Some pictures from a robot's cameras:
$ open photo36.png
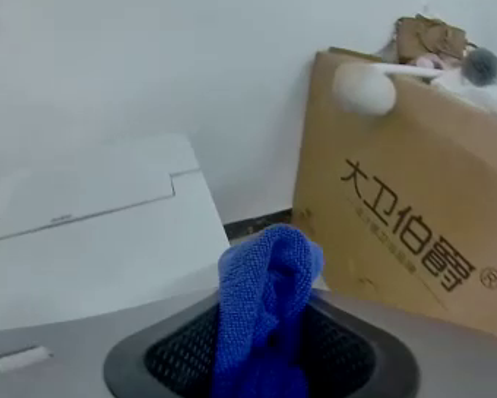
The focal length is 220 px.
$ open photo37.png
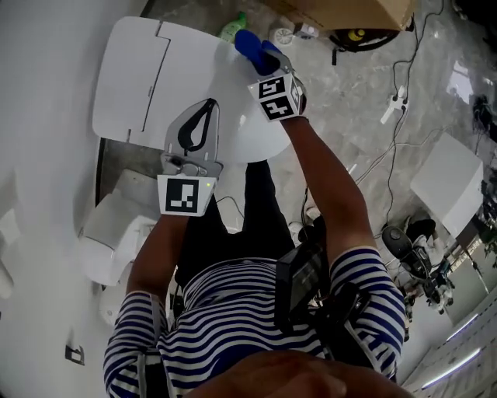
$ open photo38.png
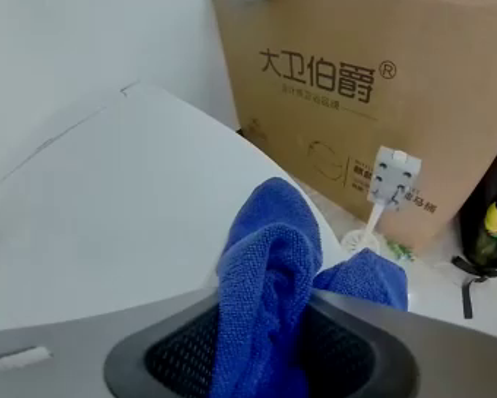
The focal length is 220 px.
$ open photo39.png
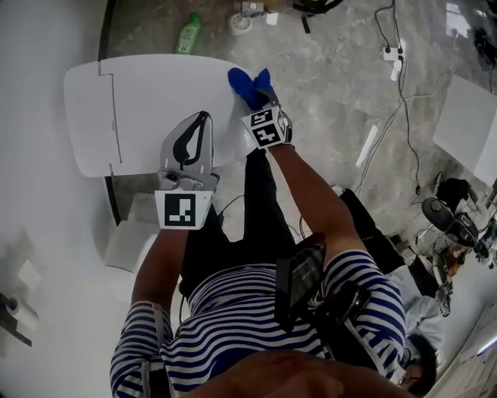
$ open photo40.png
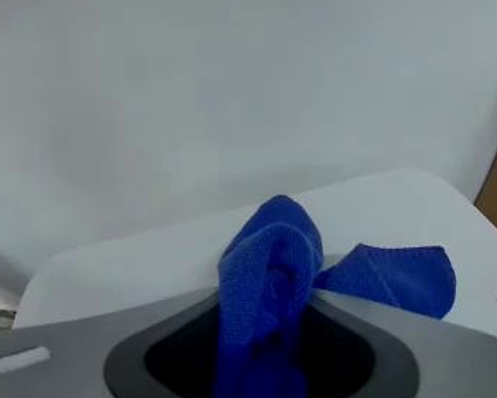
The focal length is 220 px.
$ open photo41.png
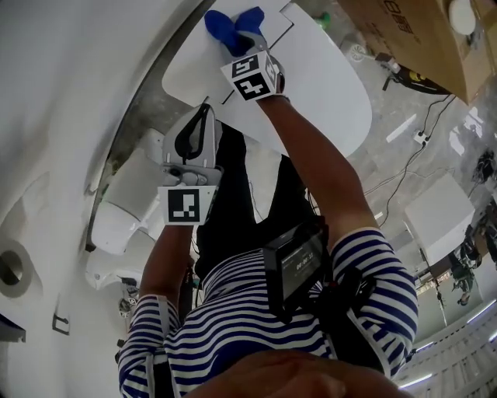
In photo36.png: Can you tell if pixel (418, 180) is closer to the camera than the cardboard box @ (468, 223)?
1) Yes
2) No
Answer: 2)
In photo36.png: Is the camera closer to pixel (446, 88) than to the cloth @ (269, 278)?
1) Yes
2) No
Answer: 2)
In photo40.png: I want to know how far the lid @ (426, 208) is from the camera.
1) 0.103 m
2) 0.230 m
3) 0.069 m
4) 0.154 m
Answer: 4)
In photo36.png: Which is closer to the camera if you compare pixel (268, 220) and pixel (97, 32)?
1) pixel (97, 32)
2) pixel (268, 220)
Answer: 1)
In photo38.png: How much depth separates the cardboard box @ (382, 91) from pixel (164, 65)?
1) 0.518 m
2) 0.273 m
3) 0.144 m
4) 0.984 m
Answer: 2)
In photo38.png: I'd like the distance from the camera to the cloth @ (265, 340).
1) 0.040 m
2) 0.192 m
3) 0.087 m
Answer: 3)
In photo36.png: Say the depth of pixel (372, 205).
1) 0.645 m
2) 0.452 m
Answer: 2)
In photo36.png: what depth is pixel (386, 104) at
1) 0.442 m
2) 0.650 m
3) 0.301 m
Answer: 3)
